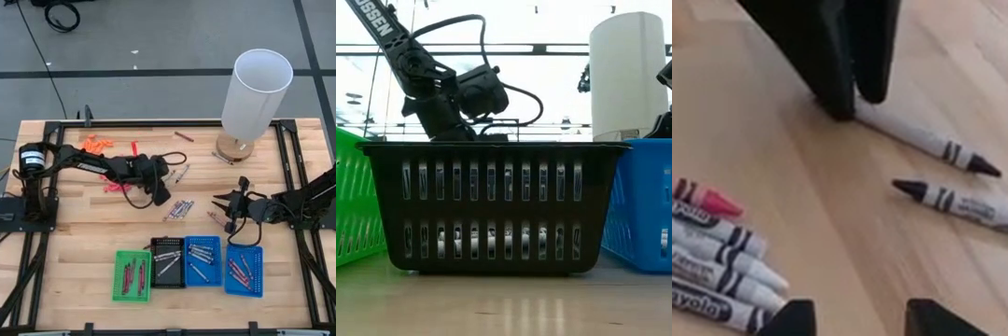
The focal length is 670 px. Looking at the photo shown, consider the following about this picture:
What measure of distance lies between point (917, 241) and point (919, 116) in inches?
3.44

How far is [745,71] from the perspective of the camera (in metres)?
0.32

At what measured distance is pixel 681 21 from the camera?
33.8 centimetres

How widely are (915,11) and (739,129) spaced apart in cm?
17.7

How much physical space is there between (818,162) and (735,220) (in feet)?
0.17

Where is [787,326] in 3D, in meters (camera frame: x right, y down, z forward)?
(-0.007, 0.022, 0.091)

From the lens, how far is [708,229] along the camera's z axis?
0.22 metres

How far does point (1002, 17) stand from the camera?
44.2 cm

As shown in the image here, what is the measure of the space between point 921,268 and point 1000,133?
0.11 meters

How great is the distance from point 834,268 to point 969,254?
5.7 cm

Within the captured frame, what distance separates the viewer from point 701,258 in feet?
0.70

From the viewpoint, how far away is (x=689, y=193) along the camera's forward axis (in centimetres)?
23.6

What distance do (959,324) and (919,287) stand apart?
0.15m

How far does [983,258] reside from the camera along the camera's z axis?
26.0cm

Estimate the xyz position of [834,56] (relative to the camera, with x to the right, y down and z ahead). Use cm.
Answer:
(-0.3, -4.5, 27.8)

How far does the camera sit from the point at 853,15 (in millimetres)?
304

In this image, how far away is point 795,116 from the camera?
0.983 ft

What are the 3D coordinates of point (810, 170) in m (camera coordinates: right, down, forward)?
(-0.013, 0.002, 0.273)
